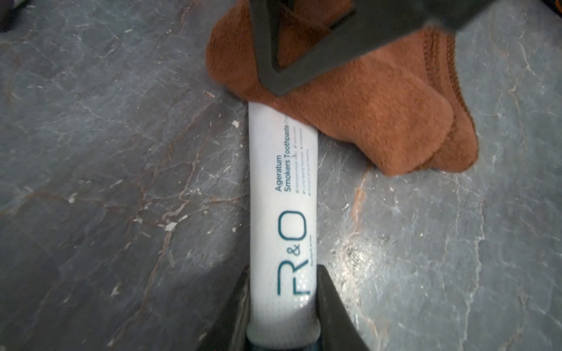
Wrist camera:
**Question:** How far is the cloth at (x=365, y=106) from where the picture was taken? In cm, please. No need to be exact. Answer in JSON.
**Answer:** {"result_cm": 9}

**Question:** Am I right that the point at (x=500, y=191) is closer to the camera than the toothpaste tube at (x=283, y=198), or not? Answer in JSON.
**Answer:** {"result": false}

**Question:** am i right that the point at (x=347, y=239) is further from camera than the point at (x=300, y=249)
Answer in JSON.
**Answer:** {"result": true}

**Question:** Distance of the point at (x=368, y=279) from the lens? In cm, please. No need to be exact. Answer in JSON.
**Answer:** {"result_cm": 11}

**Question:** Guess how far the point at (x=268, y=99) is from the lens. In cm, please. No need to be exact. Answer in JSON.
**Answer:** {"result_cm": 11}

